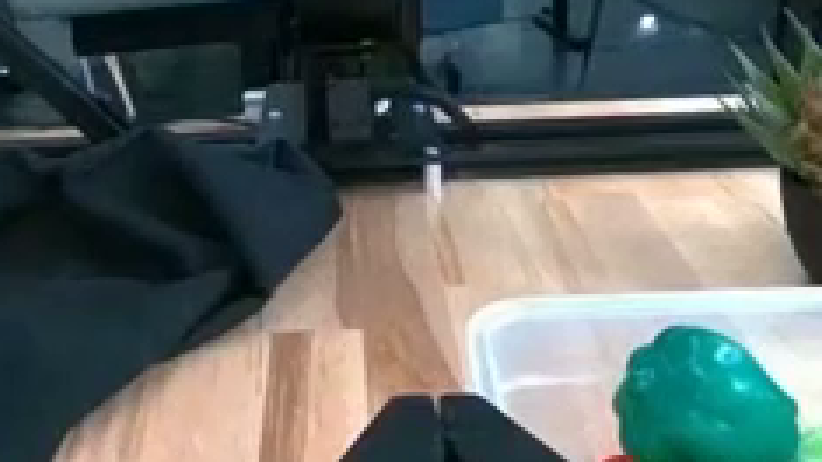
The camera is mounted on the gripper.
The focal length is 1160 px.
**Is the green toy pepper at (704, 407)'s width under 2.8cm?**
Nope

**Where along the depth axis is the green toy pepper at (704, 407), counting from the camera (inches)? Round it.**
About 13in from the camera.

